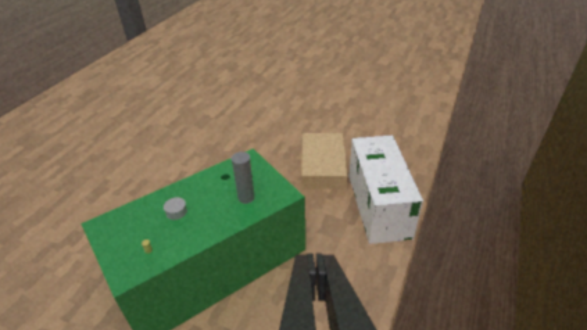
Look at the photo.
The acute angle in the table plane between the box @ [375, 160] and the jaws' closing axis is 85 degrees.
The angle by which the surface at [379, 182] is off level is 0 degrees.
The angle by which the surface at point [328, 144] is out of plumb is 90 degrees.
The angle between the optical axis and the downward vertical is 50 degrees.
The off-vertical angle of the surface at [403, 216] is 0 degrees.
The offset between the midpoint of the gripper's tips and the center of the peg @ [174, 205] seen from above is 0.19 m.
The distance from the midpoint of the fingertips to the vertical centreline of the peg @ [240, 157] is 0.18 m.
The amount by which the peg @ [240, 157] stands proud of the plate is 0.05 m.
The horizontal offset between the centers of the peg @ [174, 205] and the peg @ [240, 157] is 0.06 m.
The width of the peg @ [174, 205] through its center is 0.02 m.
